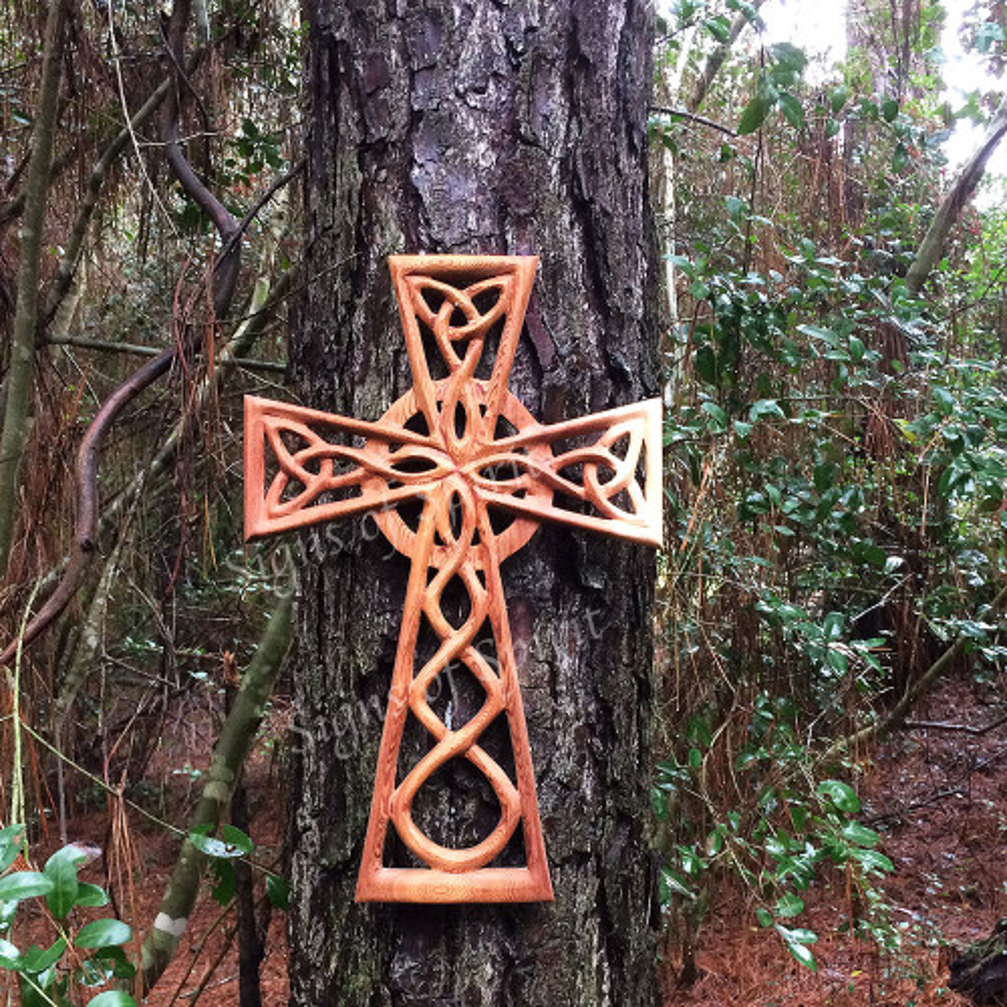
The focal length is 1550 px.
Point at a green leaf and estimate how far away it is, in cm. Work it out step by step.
Location: (63, 879)
Endpoints: (57, 919), (69, 846)
Size in pixels = √((69 − 57)² + (919 − 846)²) = 74 px
Physical size ≈ 5.4 cm
Depth = focal length × physical size ÷ size in pixels = 1550 × 5.4 ÷ 74 = 113.1 cm
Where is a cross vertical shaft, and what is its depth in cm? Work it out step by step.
Location: (458, 546)
Endpoints: (452, 897), (458, 256)
Size in pixels = √((458 − 452)² + (897 − 256)²) = 641 px
Physical size ≈ 49.9 cm
Depth = focal length × physical size ÷ size in pixels = 1550 × 49.9 ÷ 641 = 120.7 cm
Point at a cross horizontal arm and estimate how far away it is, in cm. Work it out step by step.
Location: (329, 466)
Endpoints: (246, 468), (448, 464)
Size in pixels = √((448 − 246)² + (468 − 464)²) = 202 px
Physical size ≈ 15.8 cm
Depth = focal length × physical size ÷ size in pixels = 1550 × 15.8 ÷ 202 = 121.2 cm
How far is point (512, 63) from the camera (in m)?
1.223
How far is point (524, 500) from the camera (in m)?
1.200
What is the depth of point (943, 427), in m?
1.812
